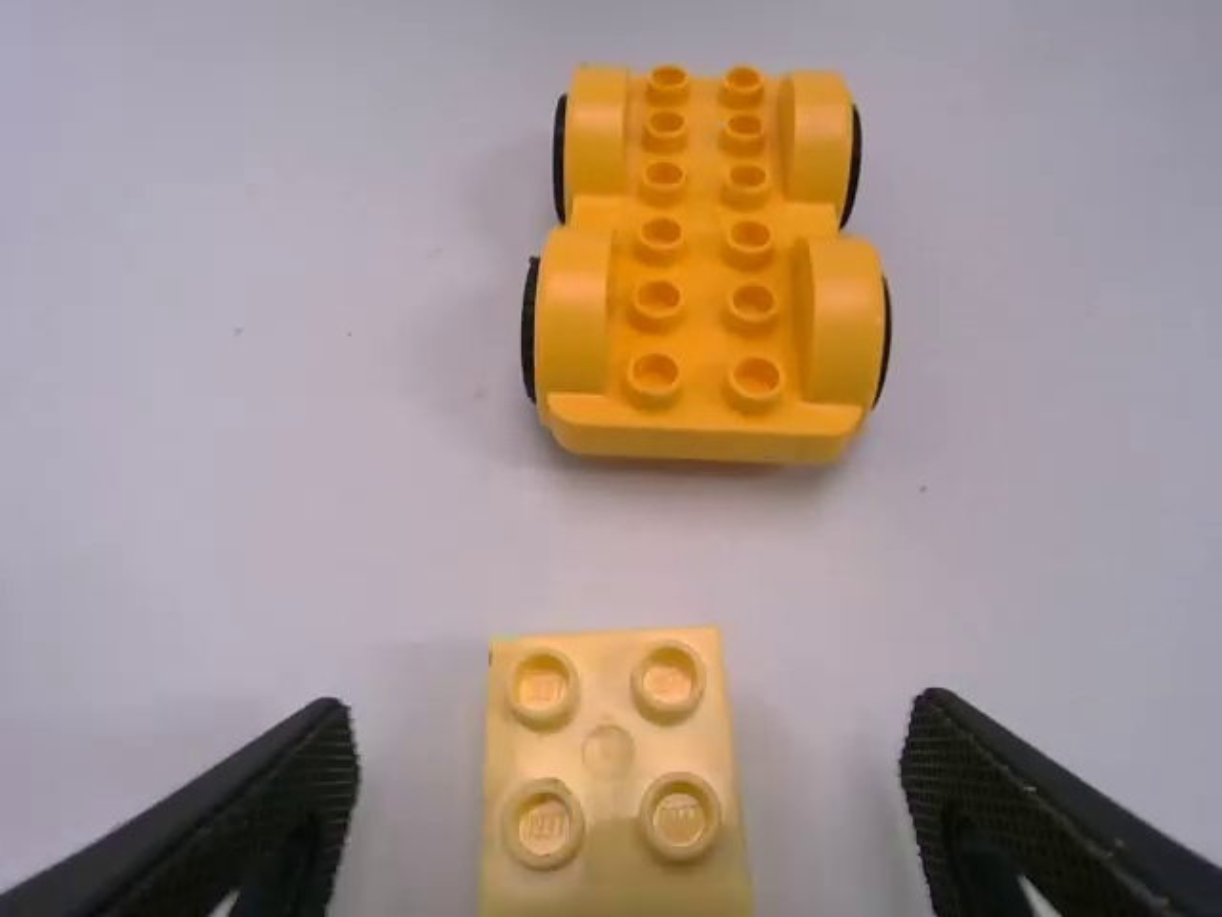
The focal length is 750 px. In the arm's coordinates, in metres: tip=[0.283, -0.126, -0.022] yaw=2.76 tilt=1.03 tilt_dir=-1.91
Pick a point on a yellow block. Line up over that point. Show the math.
Yellow block: at (613, 812)
Spot straight below the gripper: (631, 736)
Gap right in the image ≈ -0.003 m
Gap up in the image ≈ -0.010 m
Image right, in the arm's axes = (cos(yaw), sin(yaw)) = (cos(2.76), sin(2.76)) = (-0.928, 0.372)
Image up, in the arm's axes = (-sin(yaw), cos(yaw)) = (-0.372, -0.928)
Move = gap right * image right + gap up * image up = -0.003 * (-0.928, 0.372) + (-0.010) * (-0.372, -0.928) = (0.007, 0.008) m
Target = tip + move = (0.283, -0.126) + (0.007, 0.008) = (0.290, -0.118) m
Distance to move = sqrt(0.007^2 + 0.008^2) = 0.011 m
Already lined up (within 0.02 m)? 0.011 < 0.02, so yes
